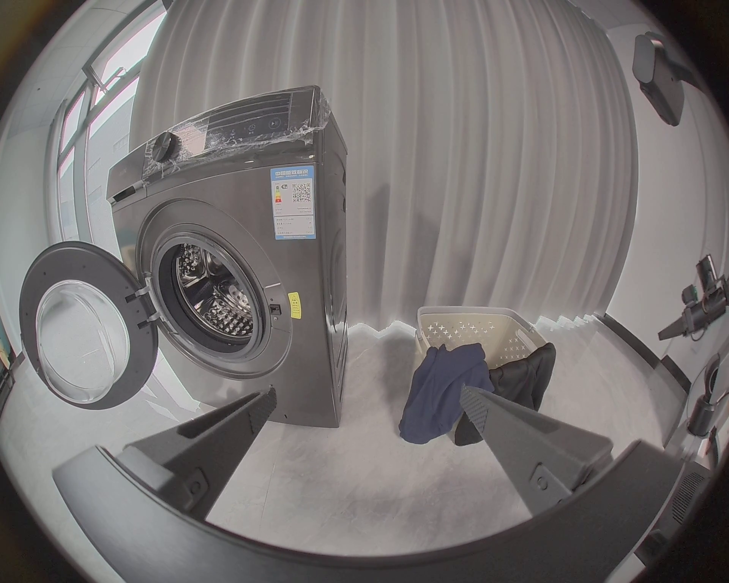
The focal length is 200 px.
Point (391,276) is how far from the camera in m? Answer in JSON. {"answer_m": 0.917}
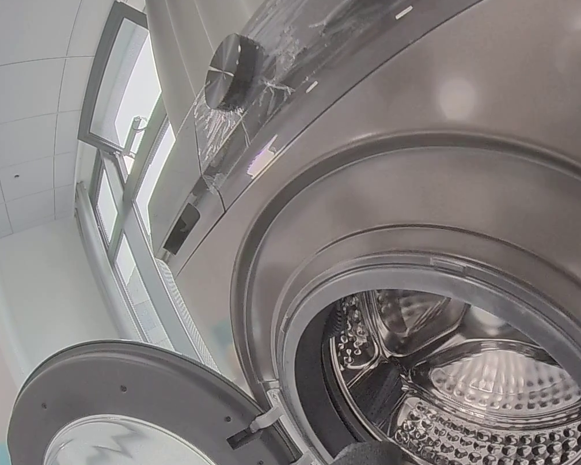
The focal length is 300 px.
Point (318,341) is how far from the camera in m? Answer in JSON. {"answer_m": 0.303}
